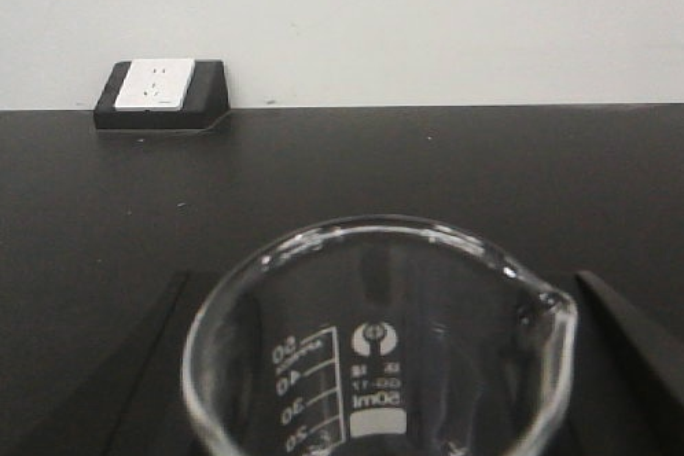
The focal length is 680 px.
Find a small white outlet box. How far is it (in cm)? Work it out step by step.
Position in the image: (154, 85)
Edge pixels: (122, 85), (188, 85)
Span in the image = 188 - 122 = 66 px
True span ≈ 8.8 cm
Depth = focal length · true span / span in the image = 680 · 8.8 / 66 = 90.7 cm
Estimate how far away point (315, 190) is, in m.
0.64
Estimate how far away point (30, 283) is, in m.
0.51
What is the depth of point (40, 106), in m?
0.95
